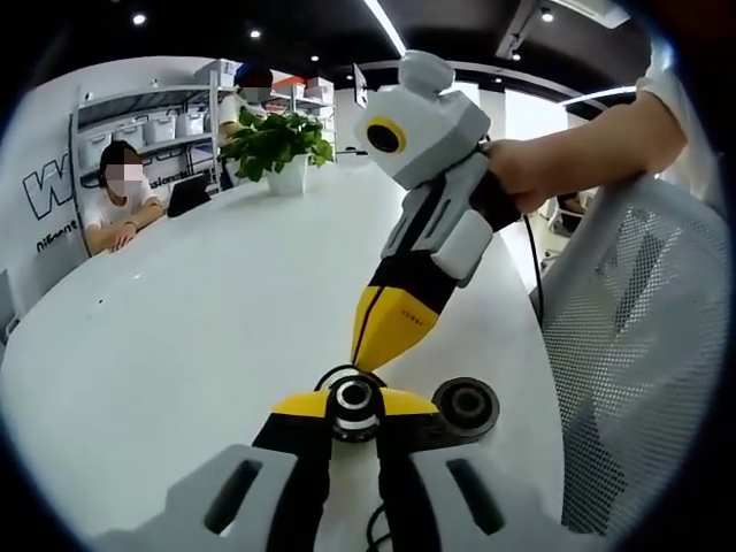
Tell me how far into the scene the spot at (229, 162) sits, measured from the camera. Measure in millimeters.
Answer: 1106 mm
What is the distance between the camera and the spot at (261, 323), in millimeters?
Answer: 203 mm
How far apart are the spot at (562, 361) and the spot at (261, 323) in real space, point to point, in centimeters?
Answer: 27.0 cm
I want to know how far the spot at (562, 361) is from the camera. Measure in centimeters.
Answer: 14.6 cm
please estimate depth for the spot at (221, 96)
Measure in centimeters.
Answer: 177.8 cm
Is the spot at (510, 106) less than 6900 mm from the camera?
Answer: yes
